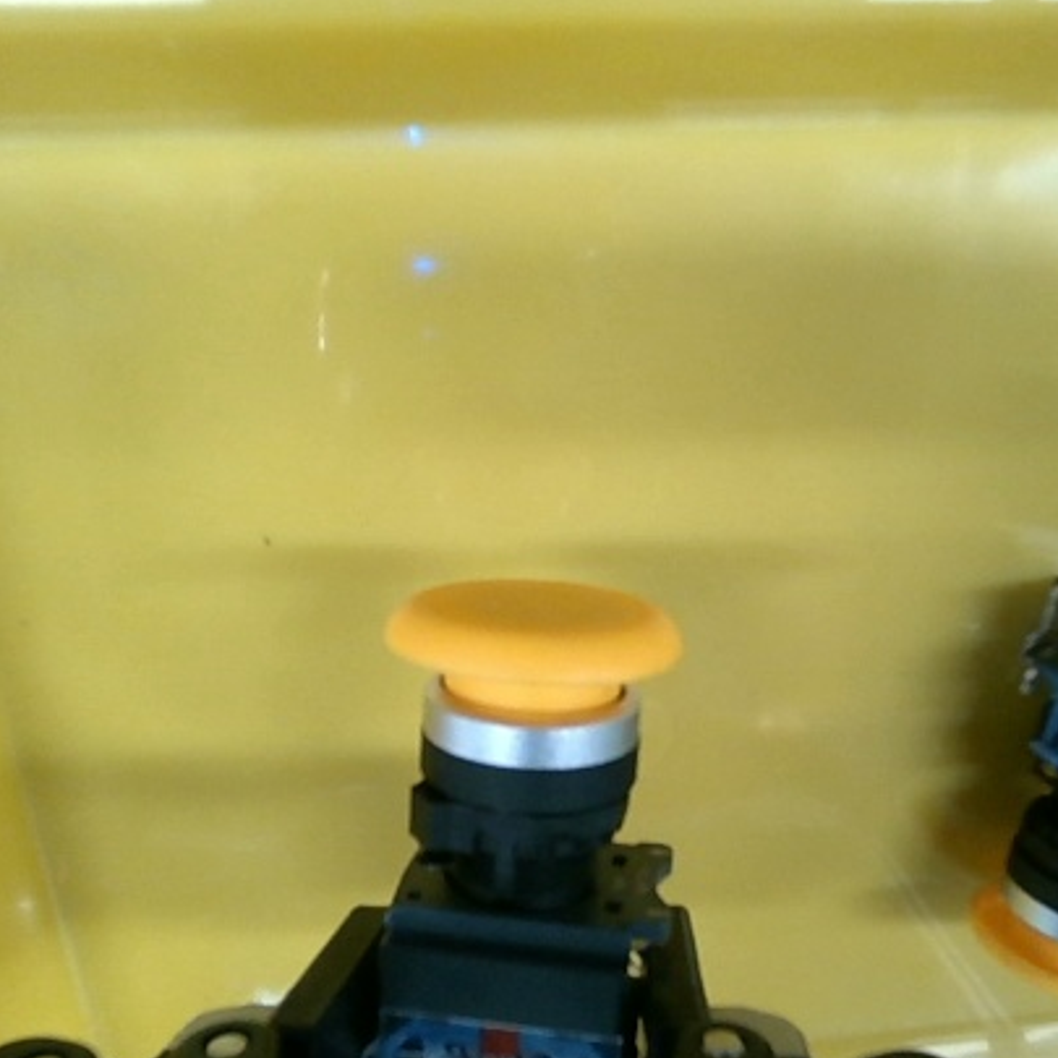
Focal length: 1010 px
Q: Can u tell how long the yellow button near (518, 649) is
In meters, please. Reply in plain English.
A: The length of the yellow button near (518, 649) is about 0.040 meters.
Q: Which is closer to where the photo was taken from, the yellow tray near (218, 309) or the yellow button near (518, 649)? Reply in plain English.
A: In the comparison between the yellow tray near (218, 309) and the yellow button near (518, 649), the closer to the camera is the yellow button.
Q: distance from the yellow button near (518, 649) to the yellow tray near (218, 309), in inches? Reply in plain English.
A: Measured point to point, the yellow button near (518, 649) and the yellow tray near (218, 309) are 3.0 inches apart.
